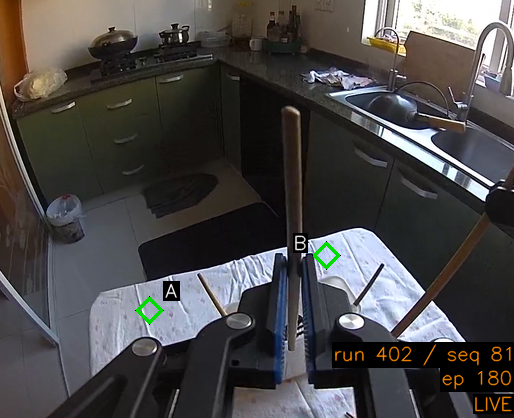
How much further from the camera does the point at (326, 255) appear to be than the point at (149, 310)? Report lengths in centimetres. About 8.9 cm.
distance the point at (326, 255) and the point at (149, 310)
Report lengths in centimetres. About 34.9 cm.
